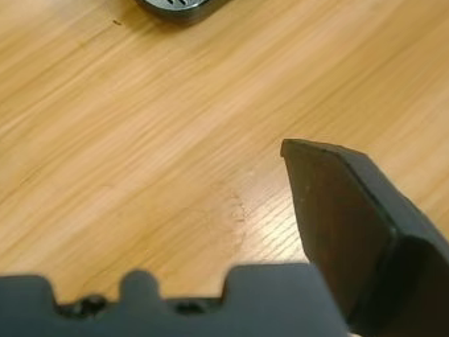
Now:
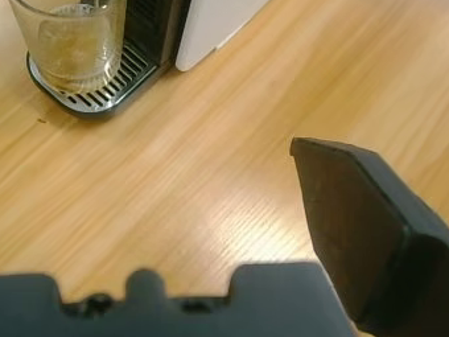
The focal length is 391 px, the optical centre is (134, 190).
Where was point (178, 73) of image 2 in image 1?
out of view
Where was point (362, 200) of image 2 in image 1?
on the gripper
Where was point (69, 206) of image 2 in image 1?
[137, 111]
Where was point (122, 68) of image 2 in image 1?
out of view
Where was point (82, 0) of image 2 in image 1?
out of view
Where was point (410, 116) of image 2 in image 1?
out of view
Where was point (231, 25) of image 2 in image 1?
out of view
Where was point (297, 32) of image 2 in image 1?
out of view
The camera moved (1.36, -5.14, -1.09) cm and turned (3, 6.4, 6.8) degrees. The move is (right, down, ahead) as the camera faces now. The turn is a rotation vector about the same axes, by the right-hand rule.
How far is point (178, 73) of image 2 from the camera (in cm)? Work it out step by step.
Same point in image 1: out of view, so can't triangulate
Depth by eye ≈ 32.9 cm
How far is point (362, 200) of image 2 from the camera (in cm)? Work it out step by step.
Same point in image 1: it moves with the camera, so can't triangulate
Depth by eye ≈ 8.6 cm
